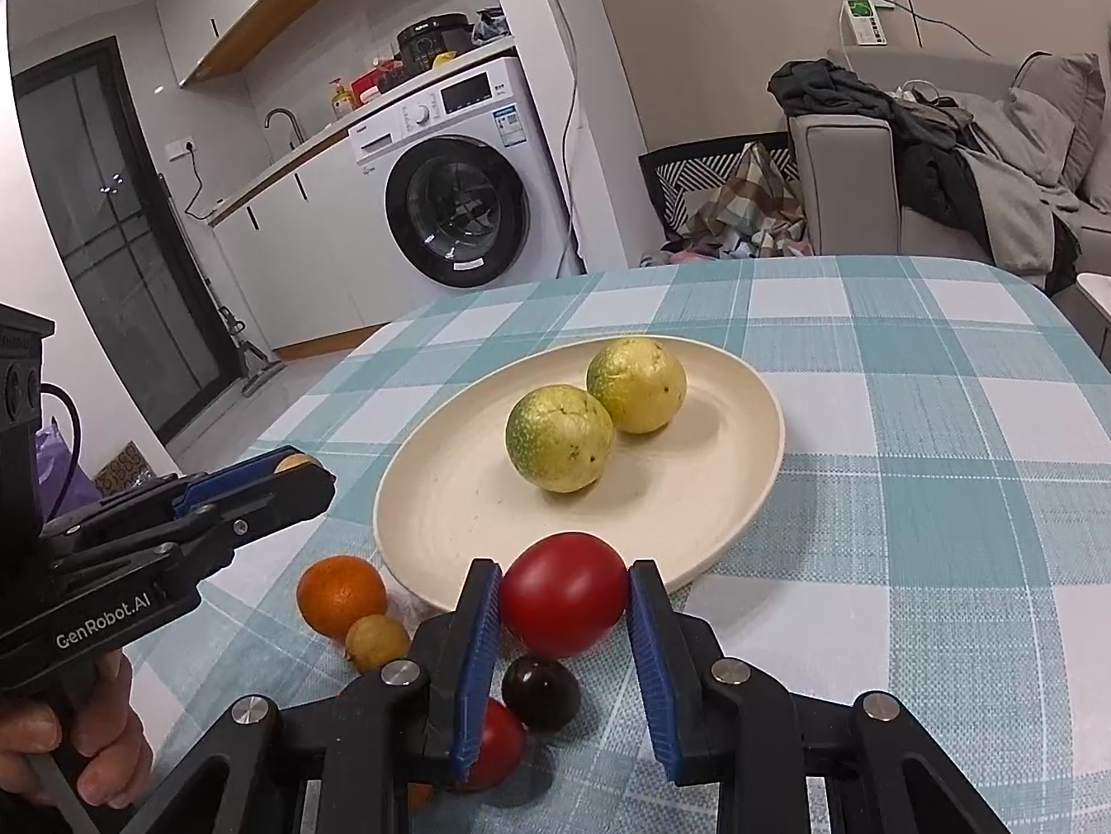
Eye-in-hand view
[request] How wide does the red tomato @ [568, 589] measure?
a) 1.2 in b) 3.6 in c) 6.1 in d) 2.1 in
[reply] a
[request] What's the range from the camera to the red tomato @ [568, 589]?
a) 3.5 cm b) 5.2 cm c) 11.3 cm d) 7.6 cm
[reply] c
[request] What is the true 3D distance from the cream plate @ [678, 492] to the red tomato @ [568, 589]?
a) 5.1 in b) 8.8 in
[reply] a
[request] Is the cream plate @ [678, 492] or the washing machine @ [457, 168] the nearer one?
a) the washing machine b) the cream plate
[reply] b
